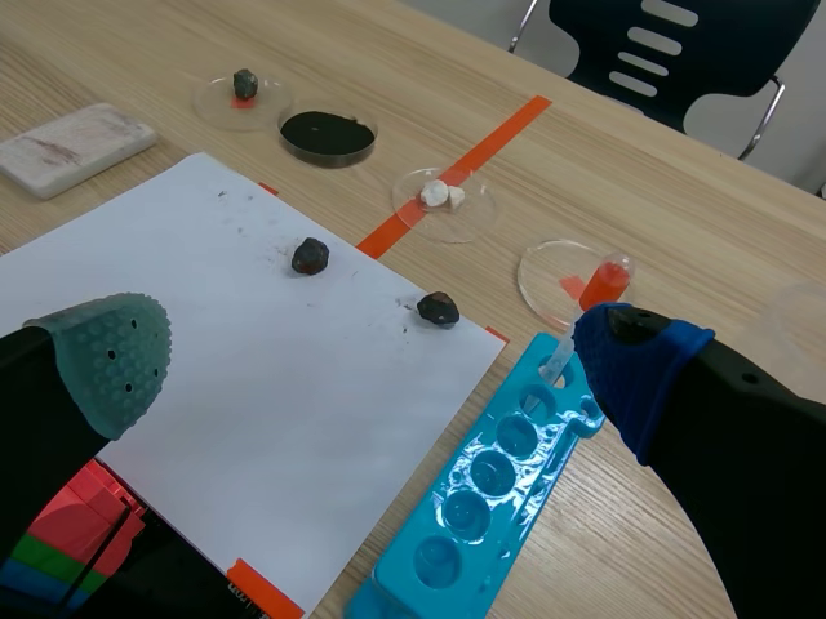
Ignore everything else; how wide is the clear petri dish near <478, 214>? 3.5 inches
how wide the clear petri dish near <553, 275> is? 2.0 inches
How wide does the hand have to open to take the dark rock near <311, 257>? 0.9 inches
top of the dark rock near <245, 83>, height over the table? 0.8 inches
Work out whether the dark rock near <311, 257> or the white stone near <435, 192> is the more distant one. the white stone
